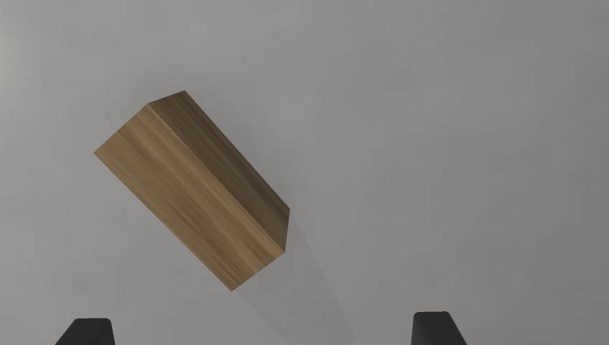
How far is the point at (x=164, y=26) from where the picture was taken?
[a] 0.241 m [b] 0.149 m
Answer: [a] 0.241 m
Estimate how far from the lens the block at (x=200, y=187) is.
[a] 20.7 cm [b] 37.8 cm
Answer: [a] 20.7 cm
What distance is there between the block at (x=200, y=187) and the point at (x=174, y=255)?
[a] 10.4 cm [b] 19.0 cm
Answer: [a] 10.4 cm
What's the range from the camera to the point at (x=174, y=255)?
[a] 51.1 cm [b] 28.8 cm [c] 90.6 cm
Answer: [b] 28.8 cm
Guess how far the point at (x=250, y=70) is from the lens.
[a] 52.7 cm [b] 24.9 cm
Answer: [b] 24.9 cm
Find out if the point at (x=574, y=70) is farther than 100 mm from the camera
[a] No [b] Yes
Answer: [b] Yes
